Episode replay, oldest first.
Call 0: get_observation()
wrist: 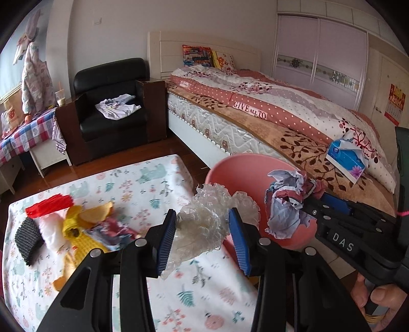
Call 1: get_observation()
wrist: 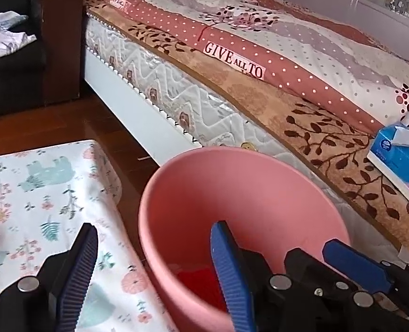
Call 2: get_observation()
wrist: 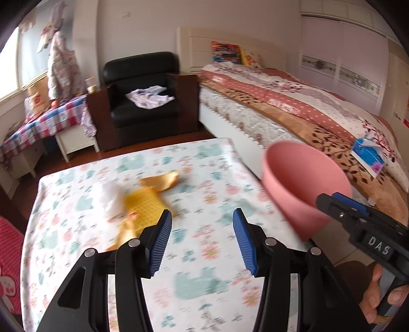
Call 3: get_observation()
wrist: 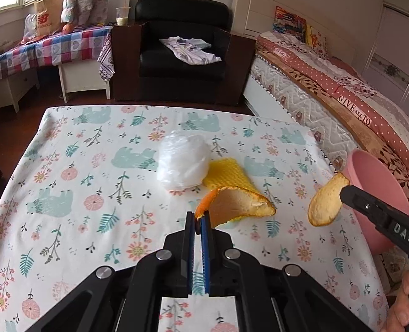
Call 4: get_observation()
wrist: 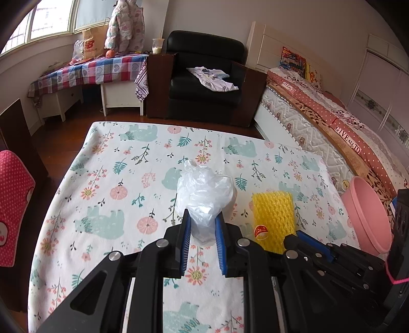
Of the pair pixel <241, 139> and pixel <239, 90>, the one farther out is pixel <239, 90>.
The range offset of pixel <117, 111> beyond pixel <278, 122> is 0.244 m.
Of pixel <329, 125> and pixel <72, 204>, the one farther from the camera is pixel <329, 125>.
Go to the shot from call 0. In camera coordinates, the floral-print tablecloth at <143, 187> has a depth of 0.291 m.
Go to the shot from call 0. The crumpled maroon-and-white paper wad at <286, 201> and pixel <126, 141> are 1.285 m apart.
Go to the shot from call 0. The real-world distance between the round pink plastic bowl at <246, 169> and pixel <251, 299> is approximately 0.262 m.
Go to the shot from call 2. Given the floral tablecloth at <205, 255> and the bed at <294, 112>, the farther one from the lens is the bed.
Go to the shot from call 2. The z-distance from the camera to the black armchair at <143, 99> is 1.081 m.
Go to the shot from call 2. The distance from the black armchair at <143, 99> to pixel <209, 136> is 0.655 m.
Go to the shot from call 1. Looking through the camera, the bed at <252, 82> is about 0.612 m away.
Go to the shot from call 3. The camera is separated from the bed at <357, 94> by 0.586 m.
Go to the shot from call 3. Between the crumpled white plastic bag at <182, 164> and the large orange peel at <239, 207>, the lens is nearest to the large orange peel.
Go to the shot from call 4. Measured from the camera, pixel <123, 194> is 0.176 m away.
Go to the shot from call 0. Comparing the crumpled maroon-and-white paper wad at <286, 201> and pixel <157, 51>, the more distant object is pixel <157, 51>.
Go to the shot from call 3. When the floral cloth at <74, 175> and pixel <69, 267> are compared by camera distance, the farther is the floral cloth at <74, 175>.
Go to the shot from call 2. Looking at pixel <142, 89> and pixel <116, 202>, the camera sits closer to pixel <116, 202>.
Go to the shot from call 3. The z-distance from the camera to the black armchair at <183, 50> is 1.063 m.
